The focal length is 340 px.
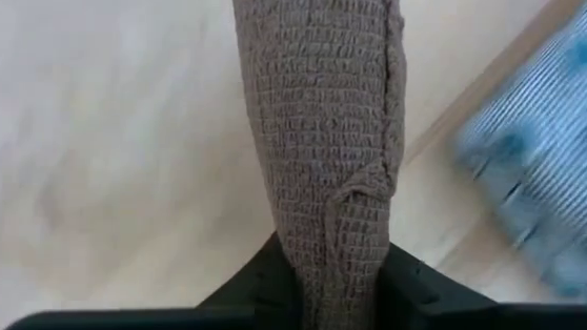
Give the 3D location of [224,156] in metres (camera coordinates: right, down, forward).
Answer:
(-0.030, -0.004, 0.146)

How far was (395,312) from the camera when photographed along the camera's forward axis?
64mm

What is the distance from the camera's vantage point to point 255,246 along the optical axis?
152 millimetres

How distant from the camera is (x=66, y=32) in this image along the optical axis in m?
0.129

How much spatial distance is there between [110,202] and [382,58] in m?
0.118

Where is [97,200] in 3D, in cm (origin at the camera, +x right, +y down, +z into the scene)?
(-7.9, 1.4, 13.6)

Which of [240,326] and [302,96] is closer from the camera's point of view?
[240,326]

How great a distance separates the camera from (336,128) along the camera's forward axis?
0.075 m

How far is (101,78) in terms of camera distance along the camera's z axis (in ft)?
0.435

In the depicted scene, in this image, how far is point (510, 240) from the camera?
0.601 feet

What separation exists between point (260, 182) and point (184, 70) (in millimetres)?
56

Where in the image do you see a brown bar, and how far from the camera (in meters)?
(319, 118), 0.076 meters

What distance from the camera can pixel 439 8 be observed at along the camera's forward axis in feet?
0.536

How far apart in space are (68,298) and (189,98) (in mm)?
96

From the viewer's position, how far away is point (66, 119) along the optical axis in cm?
13.1

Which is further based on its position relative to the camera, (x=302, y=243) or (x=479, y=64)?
(x=479, y=64)

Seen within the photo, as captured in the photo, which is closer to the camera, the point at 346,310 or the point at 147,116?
the point at 346,310
